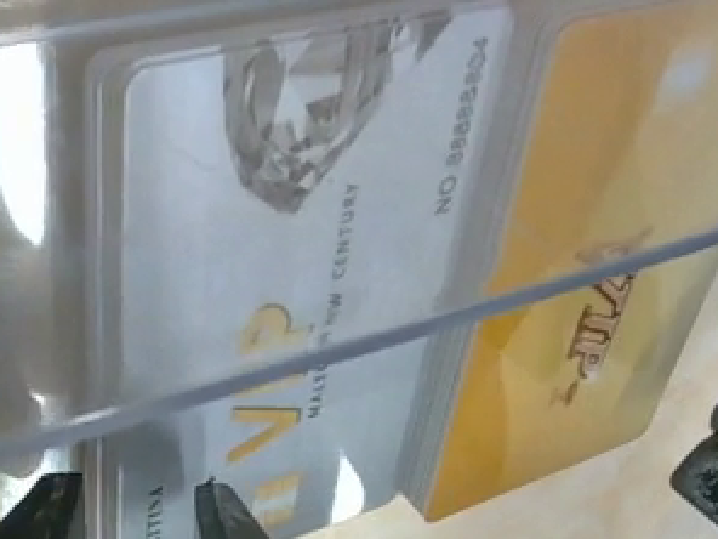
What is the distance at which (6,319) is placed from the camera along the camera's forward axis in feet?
0.420

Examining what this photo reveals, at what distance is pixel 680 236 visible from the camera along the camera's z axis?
0.598ft

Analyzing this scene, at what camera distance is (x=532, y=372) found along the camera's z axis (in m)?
0.177

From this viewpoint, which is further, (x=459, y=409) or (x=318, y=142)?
(x=459, y=409)

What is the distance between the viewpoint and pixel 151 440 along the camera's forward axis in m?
0.142

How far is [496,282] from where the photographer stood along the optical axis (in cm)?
16.2

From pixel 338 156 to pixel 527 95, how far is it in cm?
2.9

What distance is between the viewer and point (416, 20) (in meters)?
0.138

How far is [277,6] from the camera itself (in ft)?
0.442

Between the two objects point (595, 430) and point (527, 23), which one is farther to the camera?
point (595, 430)

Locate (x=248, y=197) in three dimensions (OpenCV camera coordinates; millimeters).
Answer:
(-14, -9, 133)

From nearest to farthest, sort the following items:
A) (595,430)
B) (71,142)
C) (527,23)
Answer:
(71,142)
(527,23)
(595,430)

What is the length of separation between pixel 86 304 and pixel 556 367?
0.082m

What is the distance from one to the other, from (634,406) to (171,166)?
0.107 metres

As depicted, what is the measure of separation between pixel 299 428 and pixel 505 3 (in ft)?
0.212

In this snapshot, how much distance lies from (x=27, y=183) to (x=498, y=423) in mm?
91

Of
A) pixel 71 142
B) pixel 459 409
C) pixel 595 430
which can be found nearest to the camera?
pixel 71 142

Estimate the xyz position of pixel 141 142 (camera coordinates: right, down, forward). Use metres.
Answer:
(-0.026, -0.015, 0.124)

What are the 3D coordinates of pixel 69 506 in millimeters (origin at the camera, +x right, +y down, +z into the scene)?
(-37, 30, 128)

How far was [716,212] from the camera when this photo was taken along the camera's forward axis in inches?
7.31

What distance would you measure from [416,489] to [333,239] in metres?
0.056

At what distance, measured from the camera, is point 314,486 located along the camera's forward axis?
0.546 feet

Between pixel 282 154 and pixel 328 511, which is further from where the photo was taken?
pixel 328 511
